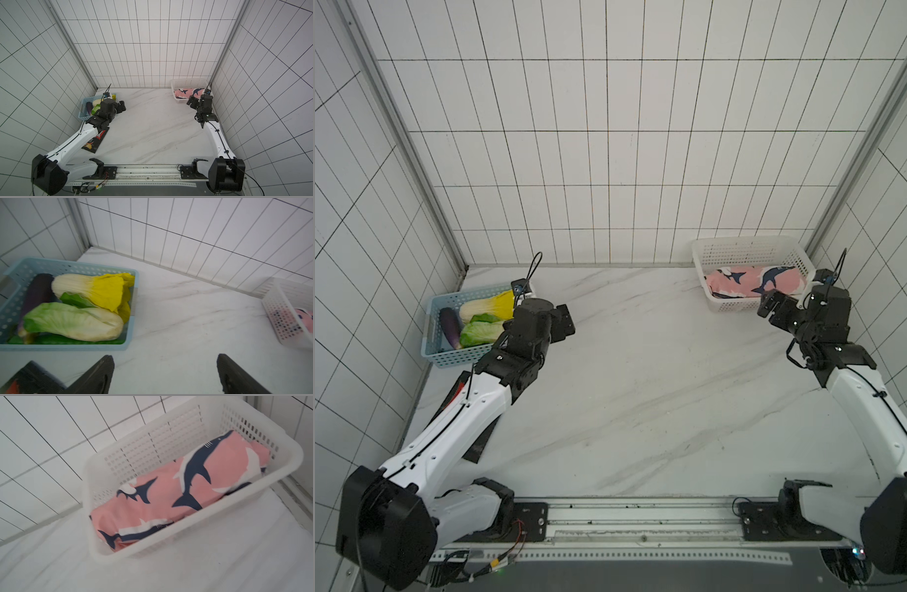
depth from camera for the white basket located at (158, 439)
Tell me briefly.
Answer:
Close to 460 mm.
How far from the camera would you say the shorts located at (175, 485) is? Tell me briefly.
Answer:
327 mm, roughly.
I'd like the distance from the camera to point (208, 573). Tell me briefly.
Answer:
Maybe 310 mm.
